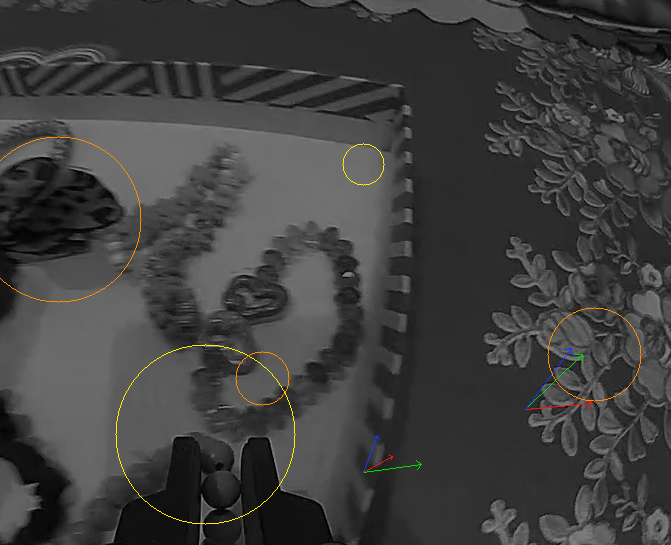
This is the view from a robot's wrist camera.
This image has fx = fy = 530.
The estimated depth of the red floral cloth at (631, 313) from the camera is 20.1 centimetres.
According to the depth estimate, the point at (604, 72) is 29.2 centimetres from the camera.
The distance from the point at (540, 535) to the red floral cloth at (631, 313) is 10.2 centimetres.
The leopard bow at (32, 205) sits 16.6 centimetres from the camera.
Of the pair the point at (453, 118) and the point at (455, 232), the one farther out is the point at (453, 118).
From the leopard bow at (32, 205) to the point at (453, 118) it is 19.6 centimetres.
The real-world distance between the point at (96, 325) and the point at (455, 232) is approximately 14.7 centimetres.
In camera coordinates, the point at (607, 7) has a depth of 31.4 centimetres.
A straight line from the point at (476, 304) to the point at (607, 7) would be 28.0 centimetres long.
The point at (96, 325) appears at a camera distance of 17.8 centimetres.
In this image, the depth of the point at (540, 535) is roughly 15.4 centimetres.
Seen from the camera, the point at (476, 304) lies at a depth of 19.8 centimetres.
